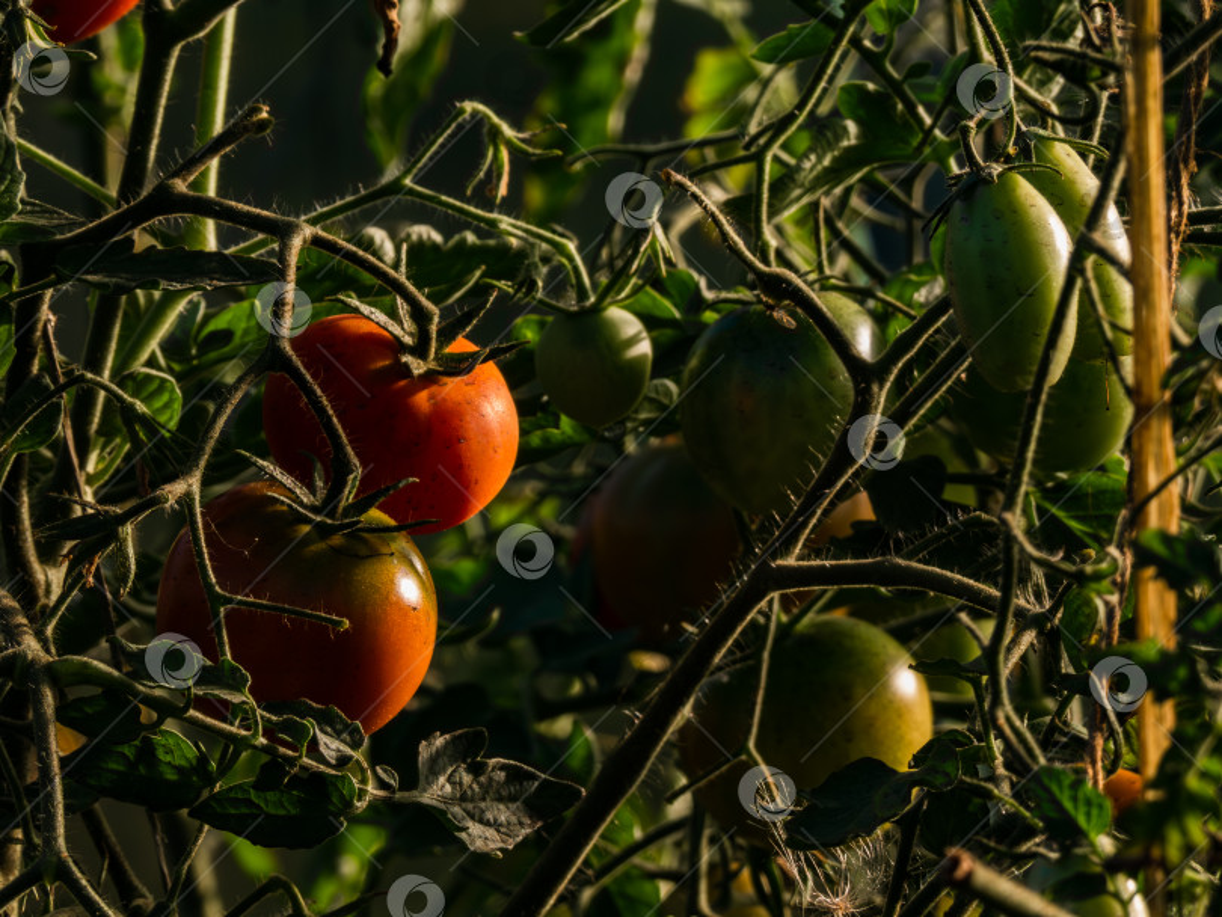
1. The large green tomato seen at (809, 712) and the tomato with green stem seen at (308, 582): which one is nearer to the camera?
The tomato with green stem
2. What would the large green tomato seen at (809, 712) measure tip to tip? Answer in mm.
Around 71 mm
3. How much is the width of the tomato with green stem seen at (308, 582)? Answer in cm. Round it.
Around 7 cm
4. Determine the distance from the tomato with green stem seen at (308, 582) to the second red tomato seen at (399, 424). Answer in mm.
Around 50 mm
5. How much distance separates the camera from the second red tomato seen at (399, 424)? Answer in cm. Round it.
Around 52 cm
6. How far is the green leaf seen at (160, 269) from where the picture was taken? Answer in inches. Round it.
Around 19 in
